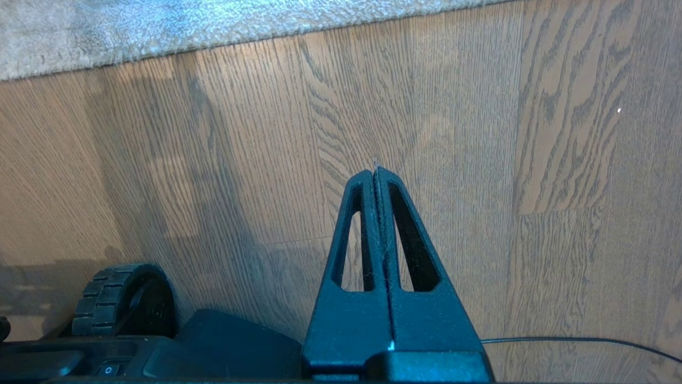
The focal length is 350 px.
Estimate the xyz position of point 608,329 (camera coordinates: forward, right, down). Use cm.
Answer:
(55.0, 42.9, 22.0)

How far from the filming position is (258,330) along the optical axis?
1.726 feet

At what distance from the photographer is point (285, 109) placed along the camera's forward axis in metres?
0.435

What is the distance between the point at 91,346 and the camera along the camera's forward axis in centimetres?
35.1

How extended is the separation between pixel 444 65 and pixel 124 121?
401 mm

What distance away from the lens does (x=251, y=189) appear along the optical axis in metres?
0.480

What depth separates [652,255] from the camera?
0.497 meters

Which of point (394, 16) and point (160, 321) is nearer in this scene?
point (394, 16)

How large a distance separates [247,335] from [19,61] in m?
0.443

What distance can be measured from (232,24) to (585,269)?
579 mm

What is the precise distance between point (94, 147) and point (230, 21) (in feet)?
0.825

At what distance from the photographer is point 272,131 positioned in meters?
0.447

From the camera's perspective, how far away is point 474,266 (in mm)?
513

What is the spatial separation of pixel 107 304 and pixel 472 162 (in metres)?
0.489

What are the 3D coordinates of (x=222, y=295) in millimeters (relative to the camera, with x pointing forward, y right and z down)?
(556, -188, 164)

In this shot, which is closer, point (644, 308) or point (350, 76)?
point (350, 76)

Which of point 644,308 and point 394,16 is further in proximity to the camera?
point 644,308

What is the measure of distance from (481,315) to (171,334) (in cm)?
48.5

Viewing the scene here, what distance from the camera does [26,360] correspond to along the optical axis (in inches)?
13.56

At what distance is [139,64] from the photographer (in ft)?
1.380

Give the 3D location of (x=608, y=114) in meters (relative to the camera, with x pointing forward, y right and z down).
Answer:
(0.421, 0.326, -0.095)
